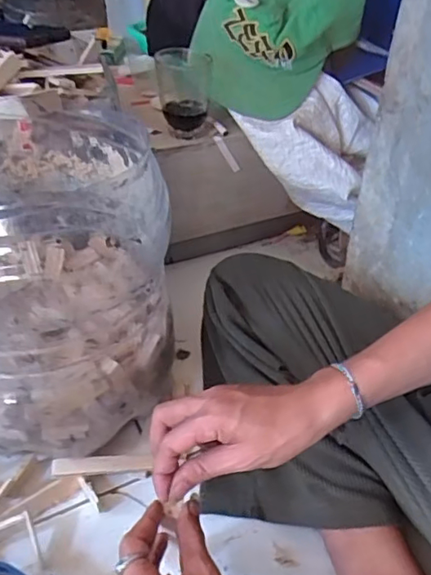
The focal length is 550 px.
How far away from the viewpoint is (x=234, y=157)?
0.77 metres

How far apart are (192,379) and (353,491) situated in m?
0.25

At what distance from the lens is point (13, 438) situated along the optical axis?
1.765 feet

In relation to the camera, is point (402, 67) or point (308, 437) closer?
point (308, 437)

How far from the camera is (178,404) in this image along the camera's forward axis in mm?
449

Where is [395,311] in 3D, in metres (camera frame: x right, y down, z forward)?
(0.234, 0.031, 0.686)

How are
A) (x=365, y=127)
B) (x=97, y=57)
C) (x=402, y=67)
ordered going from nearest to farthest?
1. (x=402, y=67)
2. (x=97, y=57)
3. (x=365, y=127)

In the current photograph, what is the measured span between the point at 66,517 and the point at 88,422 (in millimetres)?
100

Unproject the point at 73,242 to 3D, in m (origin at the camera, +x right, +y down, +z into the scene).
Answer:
(-0.159, -0.050, 0.655)

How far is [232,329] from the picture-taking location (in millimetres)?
591

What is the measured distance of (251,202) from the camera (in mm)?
834

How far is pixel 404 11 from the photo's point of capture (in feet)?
1.82

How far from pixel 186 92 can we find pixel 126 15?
0.38m

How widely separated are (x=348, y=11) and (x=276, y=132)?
0.572 ft

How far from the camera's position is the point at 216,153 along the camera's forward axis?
758 mm

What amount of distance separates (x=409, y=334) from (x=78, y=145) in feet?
1.32

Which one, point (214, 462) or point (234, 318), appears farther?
point (234, 318)

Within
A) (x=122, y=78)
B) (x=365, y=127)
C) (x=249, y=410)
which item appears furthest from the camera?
(x=122, y=78)

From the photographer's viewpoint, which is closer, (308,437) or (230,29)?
(308,437)

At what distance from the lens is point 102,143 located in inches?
23.57

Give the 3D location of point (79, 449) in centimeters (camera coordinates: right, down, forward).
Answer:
(-13.2, 16.1, 56.3)

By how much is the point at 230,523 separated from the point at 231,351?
17.5 cm

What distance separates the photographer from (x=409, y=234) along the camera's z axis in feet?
2.06
